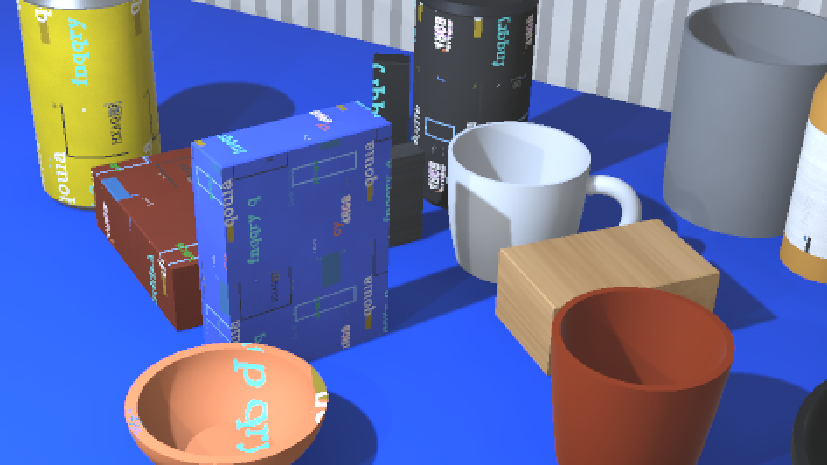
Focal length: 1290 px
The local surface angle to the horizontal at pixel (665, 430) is 84°.
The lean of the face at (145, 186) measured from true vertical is 90°.
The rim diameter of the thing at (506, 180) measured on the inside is 6.9 cm.
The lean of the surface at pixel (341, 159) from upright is 0°.
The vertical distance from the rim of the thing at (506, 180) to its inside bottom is 6.0 cm.
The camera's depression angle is 30°.
